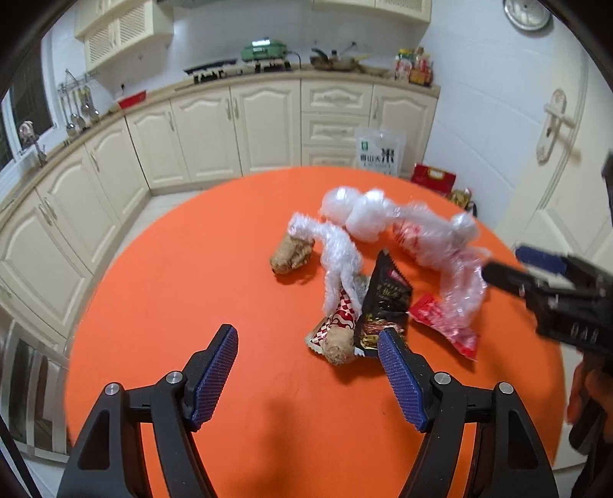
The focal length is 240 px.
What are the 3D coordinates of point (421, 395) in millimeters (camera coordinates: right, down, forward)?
(38, 42, 67)

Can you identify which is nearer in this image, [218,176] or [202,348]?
[202,348]

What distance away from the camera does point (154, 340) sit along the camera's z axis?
0.552 feet

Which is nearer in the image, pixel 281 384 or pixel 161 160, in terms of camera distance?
pixel 281 384

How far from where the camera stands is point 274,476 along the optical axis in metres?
0.110

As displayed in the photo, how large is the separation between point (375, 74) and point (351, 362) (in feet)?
5.039

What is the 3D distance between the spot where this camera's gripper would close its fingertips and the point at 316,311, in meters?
0.058

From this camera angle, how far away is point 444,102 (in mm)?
872

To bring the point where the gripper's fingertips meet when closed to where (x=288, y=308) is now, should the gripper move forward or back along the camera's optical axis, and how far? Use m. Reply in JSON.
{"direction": "forward", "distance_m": 0.060}

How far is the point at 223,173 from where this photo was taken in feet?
4.499

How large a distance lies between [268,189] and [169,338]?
8.51 inches

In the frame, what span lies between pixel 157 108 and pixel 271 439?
5.227ft

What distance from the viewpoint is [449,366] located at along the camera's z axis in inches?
6.04

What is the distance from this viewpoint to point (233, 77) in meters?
0.942

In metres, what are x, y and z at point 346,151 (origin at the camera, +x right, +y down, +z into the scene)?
(0.223, -0.670, 1.246)

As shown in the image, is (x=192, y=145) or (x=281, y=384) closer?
(x=281, y=384)

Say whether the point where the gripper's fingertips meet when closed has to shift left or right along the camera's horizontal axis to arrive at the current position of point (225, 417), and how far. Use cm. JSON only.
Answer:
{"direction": "left", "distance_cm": 5.5}

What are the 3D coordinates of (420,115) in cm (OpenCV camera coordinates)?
(61.5, -83.9, 101.4)

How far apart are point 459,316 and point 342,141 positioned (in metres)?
1.291

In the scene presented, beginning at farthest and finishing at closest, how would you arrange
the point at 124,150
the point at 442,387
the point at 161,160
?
the point at 161,160
the point at 124,150
the point at 442,387

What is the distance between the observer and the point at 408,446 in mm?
119

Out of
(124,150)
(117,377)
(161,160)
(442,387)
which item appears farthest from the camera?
(161,160)

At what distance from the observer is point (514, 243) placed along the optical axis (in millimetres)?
482

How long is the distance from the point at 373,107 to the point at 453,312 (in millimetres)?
1261

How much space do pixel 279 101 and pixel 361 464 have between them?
1.363m

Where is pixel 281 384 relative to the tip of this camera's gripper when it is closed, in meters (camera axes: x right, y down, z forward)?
(-0.017, 0.043, 0.022)

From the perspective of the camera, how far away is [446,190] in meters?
0.960
